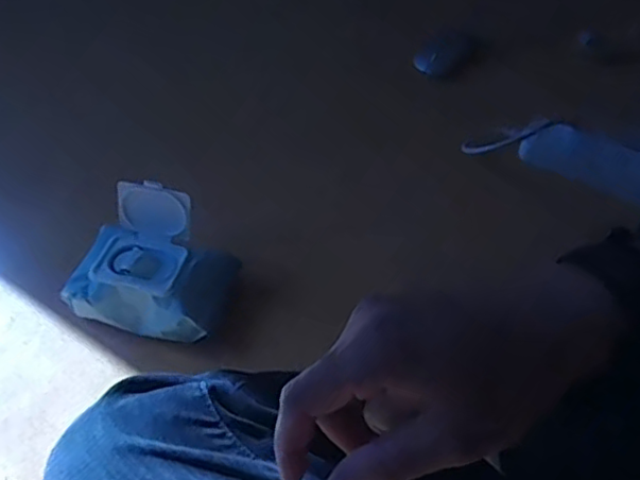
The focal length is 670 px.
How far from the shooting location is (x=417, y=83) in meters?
0.960

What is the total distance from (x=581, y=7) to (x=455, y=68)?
0.253m

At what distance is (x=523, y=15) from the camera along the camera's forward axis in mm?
1110

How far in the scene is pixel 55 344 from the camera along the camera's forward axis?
0.725 meters

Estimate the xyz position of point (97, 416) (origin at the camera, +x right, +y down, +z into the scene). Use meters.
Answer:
(-0.146, 0.116, 0.436)

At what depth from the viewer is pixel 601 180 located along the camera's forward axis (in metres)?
0.820

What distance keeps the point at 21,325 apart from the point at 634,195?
732 millimetres

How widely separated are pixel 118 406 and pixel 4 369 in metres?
0.345

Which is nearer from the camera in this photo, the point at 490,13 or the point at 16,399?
the point at 16,399

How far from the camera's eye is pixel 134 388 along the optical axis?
0.467 meters

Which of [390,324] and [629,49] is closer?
[390,324]

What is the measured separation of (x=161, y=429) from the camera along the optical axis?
16.78 inches

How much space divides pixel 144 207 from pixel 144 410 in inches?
12.94

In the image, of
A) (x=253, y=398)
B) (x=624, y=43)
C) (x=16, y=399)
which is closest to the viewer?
(x=253, y=398)

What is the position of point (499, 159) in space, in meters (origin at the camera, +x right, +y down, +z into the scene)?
(0.233, -0.104, 0.864)

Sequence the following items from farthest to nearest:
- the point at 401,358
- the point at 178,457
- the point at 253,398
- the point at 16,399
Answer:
the point at 16,399 > the point at 253,398 > the point at 178,457 > the point at 401,358

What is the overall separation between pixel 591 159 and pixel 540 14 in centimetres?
38.2

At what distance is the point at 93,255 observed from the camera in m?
0.729

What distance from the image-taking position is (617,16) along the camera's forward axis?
0.996 meters

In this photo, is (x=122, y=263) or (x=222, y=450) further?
(x=122, y=263)

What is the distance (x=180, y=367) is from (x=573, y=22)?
0.809 m

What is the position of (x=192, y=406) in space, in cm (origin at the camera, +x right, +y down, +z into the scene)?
(-8.4, 11.0, 44.0)

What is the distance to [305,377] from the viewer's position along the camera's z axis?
0.293 m
